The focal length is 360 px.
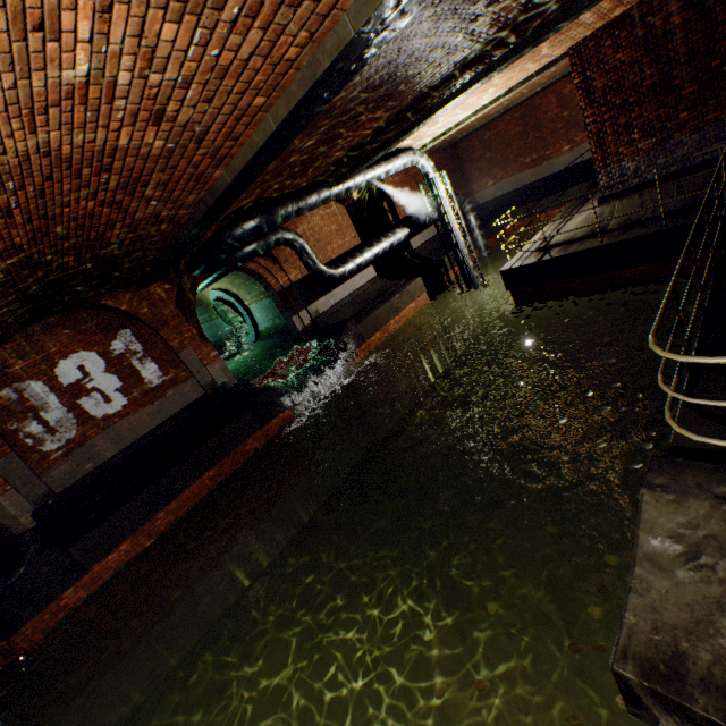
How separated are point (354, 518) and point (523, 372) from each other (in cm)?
887

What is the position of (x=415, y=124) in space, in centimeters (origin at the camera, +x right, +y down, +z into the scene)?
(112, -505, 768)

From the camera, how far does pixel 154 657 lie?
9102mm

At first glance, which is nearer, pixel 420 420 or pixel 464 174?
pixel 420 420

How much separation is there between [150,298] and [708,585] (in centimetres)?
1227

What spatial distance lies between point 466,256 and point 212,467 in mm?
11550

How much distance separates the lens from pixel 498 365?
53.7 feet

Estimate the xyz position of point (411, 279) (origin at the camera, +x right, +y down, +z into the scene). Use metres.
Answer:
(2.14, -3.71, 16.14)

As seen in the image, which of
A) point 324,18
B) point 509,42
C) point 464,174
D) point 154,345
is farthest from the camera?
point 464,174

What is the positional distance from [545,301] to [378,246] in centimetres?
629

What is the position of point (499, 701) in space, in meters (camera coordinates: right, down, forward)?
(2.48, 6.15, 6.60)

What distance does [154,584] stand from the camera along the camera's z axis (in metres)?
9.16

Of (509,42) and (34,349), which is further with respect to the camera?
(34,349)

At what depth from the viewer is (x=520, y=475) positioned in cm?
1088

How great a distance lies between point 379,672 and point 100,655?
6.46 metres

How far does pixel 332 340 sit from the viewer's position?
13219 mm

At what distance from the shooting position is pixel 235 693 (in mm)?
8781

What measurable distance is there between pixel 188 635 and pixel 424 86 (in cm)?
1372

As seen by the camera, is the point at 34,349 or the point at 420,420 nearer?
the point at 34,349

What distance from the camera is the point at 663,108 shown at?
8648 mm

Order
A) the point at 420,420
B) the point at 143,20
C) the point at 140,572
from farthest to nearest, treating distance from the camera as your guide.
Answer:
the point at 420,420, the point at 140,572, the point at 143,20

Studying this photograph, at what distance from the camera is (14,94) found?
87.9 inches

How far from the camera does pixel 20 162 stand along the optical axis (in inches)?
114
